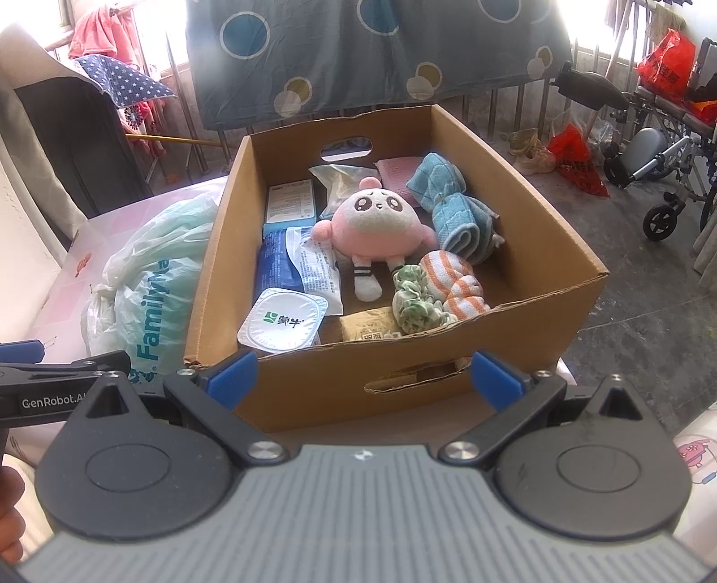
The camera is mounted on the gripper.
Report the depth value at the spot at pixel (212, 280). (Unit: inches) 9.3
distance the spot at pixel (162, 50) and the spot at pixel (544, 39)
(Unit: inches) 70.5
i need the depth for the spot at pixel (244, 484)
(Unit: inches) 1.8
